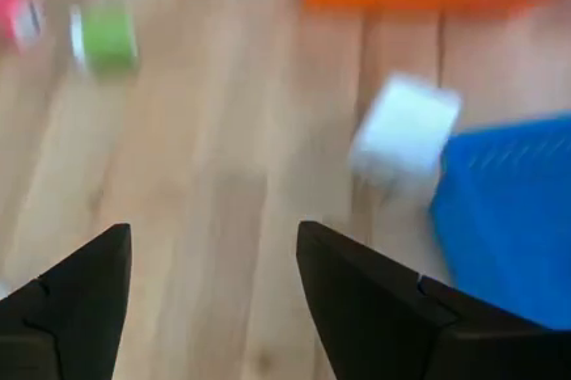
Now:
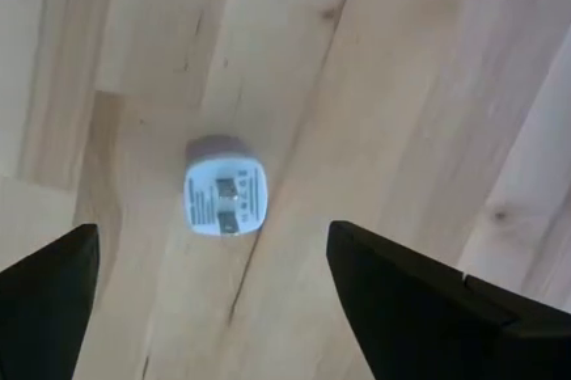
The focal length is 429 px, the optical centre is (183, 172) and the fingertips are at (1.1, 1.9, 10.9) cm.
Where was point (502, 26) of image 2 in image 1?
[216, 207]
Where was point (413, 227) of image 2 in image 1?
[183, 377]
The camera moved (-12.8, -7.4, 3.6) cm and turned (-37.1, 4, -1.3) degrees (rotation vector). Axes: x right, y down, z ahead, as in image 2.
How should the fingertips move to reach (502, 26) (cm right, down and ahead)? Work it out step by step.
Match in image 1: (216, 207)
Lens distortion: small
Corrected for the turn = (216, 207) rotated by (37.1, -4, 1.3) degrees = (191, -100)
Shift in x = 191 - 502 = -311 px
Pixels from centre = 191 - 183 = 8 px
Depth = (focal length · move right - pixels from centre · move ahead) / shift = (429 · (-12.8) - 8 · 3.6) / (-311) = (-5491.2 - 28.8) / (-311) = -5520 / (-311) = 17.7 cm
Right of the camera ≈ 13.3 cm
Down from the camera ≈ -6.1 cm
From the fingertips = (right, down, depth) - fingertips = (13.3, -6.1, 17.7) - (1.1, 1.9, 10.9) = (12.2, -8.0, 6.8) cm
Would the fingertips close on that exact spot? no
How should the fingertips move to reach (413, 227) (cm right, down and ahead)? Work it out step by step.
Match in image 1: (183, 377)
Lens distortion: small
Corrected for the turn = (183, 377) rotated by (37.1, -4, 1.3) degrees = (152, 84)
Shift in x = 152 - 413 = -261 px
Pixels from centre = 152 - 183 = -31 px
Depth = (focal length · move right - pixels from centre · move ahead) / shift = (429 · (-12.8) - (-31) · 3.6) / (-261) = (-5491.2 - (-111.6)) / (-261) = -5379.6 / (-261) = 20.6 cm
Right of the camera = (x - centre x) · depth / focal length = (413 - 183) · 20.6 / 429 = 11.0 cm
Down from the camera = (y - centre y) · depth / focal length = (227 - 172) · 20.6 / 429 = 2.6 cm
From the fingertips = (right, down, depth) - fingertips = (11.0, 2.6, 20.6) - (1.1, 1.9, 10.9) = (9.9, 0.7, 9.7) cm
Would the fingertips close on that exact spot? no
